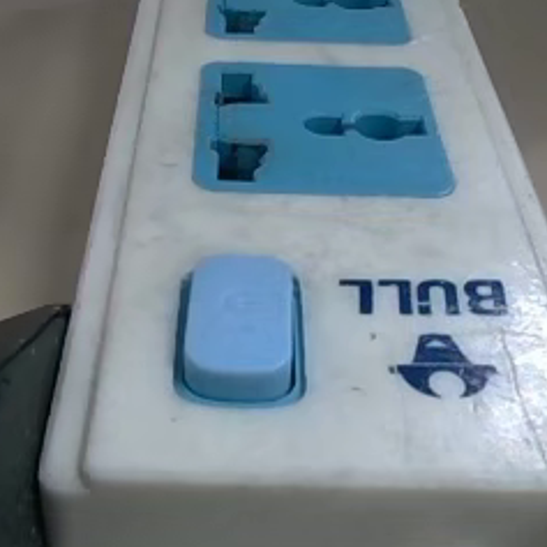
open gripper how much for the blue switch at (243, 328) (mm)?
13 mm.
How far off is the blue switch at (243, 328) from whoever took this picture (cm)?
9.0 cm.
